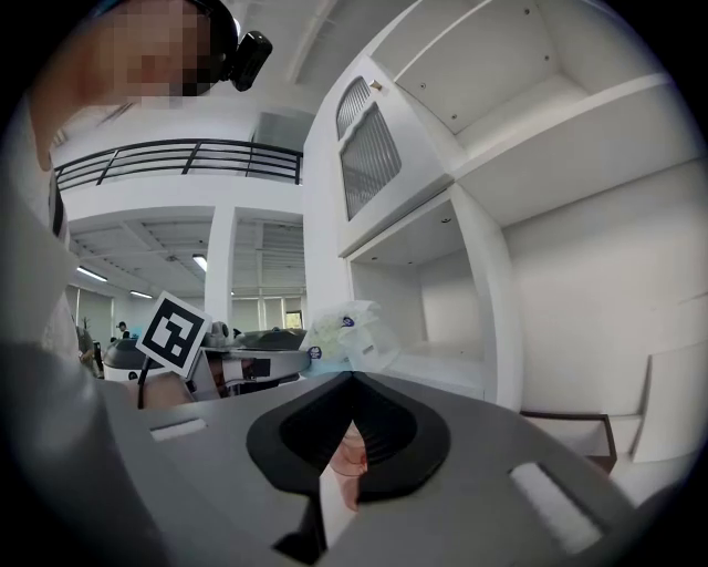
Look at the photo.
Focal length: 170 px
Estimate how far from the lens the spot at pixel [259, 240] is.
237.2 cm
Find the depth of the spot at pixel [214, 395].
10.9 cm
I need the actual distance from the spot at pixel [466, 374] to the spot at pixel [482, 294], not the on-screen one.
12.8 cm
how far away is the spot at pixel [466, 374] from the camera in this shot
19.5 cm
